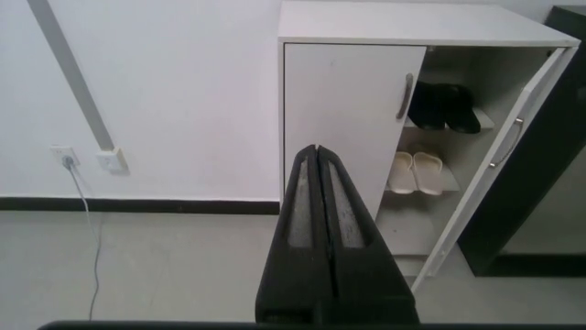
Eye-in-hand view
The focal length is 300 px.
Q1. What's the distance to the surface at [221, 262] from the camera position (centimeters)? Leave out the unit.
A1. 106.2

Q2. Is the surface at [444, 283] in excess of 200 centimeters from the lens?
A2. No

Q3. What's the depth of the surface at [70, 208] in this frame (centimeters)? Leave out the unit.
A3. 119.8

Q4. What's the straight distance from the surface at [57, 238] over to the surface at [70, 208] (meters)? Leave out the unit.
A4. 0.128

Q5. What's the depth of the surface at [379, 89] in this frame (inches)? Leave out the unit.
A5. 22.3

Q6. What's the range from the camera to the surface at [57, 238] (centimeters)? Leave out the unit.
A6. 112.2

